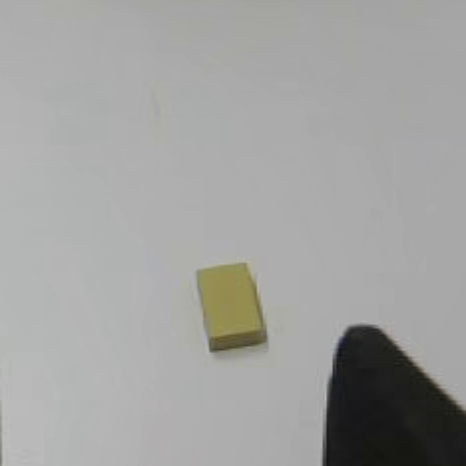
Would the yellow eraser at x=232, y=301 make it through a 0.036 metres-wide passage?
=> yes
